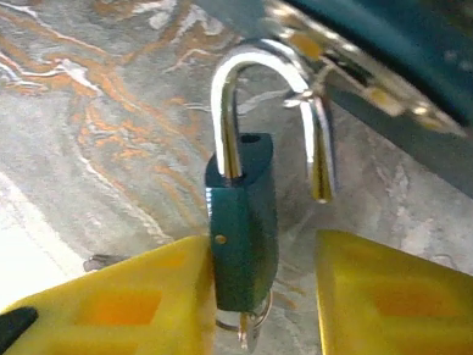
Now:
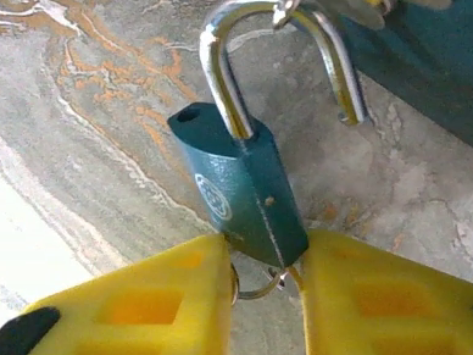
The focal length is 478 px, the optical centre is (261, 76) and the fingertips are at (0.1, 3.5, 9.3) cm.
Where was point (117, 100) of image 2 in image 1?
[136, 159]
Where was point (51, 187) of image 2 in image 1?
[72, 242]
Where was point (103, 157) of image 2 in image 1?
[121, 214]
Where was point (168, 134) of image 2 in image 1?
[185, 192]
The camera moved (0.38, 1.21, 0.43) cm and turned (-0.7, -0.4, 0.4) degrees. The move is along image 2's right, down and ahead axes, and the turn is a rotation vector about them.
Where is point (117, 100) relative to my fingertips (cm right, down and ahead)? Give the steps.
Match in image 1: (136, 159)
Lens distortion: small
Without the rotation = (136, 159) rotated by (0.7, 0.4, -0.4) degrees = (140, 154)
Shift in y = 154 - 100 = 54 px
Pixels from centre = 154 - 76 = 78 px
Depth = (focal length * move down - pixels from centre * move ahead) / shift = (478 * 1.21 - 78 * 0.43) / 54 = (578.38 - 33.54) / 54 = 544.84 / 54 = 10.1 cm
Right of the camera = (x - centre x) * depth / focal length = (117 - 261) * 10.1 / 478 = -3.0 cm
Down from the camera = (y - centre y) * depth / focal length = (100 - 76) * 10.1 / 478 = 0.5 cm
Offset = (right, down, depth) - fingertips = (-3.0, 0.5, 10.1) - (0.1, 3.5, 9.3) = (-3.1, -3.0, 0.8) cm
Would closing now pinch that exact spot? no
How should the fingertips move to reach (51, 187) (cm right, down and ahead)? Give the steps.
Match in image 1: (72, 242)
Lens distortion: small
Without the rotation = (72, 242) rotated by (0.7, 0.4, -0.4) degrees = (78, 236)
Shift in y = 236 - 187 = 49 px
Pixels from centre = 236 - 76 = 160 px
Depth = (focal length * move down - pixels from centre * move ahead) / shift = (478 * 1.21 - 160 * 0.43) / 49 = (578.38 - 68.8) / 49 = 509.58 / 49 = 10.4 cm
Right of the camera = (x - centre x) * depth / focal length = (51 - 261) * 10.4 / 478 = -4.6 cm
Down from the camera = (y - centre y) * depth / focal length = (187 - 76) * 10.4 / 478 = 2.4 cm
Offset = (right, down, depth) - fingertips = (-4.6, 2.4, 10.4) - (0.1, 3.5, 9.3) = (-4.7, -1.1, 1.1) cm
Would closing now pinch that exact spot? maybe
